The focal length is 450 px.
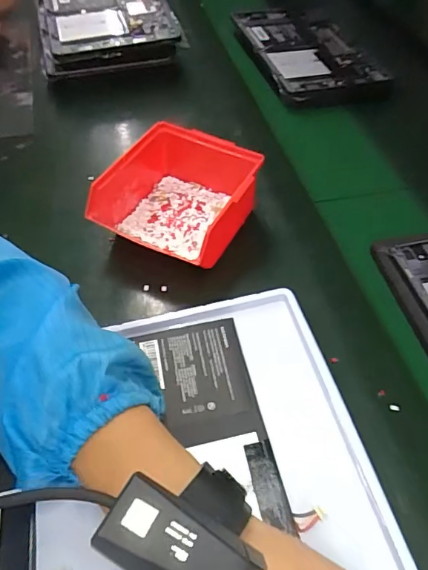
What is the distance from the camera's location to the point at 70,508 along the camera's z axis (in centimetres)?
29.0

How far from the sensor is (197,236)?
442 mm

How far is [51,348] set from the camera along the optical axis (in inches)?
10.39

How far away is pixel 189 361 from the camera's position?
355 mm

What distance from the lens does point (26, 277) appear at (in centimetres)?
30.4

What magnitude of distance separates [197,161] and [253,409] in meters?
0.263

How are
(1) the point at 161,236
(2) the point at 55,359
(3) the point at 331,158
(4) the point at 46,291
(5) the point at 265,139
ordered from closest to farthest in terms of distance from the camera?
(2) the point at 55,359
(4) the point at 46,291
(1) the point at 161,236
(5) the point at 265,139
(3) the point at 331,158

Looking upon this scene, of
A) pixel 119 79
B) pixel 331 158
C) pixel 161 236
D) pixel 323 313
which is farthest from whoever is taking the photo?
pixel 331 158

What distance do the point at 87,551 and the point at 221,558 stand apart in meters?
0.138

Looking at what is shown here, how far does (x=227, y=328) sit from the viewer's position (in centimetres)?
37.5

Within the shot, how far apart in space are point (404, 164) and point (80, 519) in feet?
2.178

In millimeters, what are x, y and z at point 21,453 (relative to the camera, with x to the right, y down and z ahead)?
(-110, 96, 263)

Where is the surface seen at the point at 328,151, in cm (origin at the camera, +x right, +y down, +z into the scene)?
(17.1, -20.0, 66.2)

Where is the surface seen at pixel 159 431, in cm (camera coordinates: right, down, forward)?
(-3.2, 8.6, 26.7)

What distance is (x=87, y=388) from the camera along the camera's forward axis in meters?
0.259

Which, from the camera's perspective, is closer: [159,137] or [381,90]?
[159,137]

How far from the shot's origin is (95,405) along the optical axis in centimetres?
25.9

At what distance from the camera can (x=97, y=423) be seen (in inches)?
10.12

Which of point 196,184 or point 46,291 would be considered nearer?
point 46,291

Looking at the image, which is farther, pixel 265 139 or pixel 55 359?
pixel 265 139

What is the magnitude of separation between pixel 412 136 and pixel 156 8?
0.428 m

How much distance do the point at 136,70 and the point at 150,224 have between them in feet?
0.905

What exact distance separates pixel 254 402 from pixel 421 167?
0.568 m
